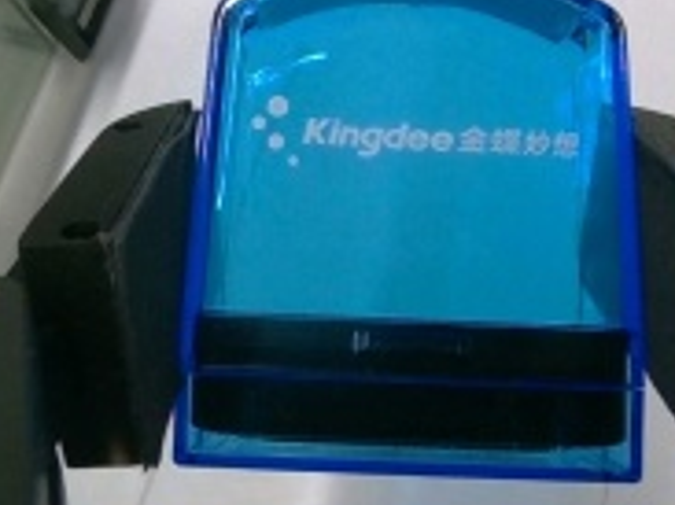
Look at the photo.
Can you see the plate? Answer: no
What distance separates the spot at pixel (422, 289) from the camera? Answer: 9 cm
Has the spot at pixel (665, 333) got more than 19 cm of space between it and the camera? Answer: no
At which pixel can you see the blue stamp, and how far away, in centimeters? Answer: (414, 219), 9 cm
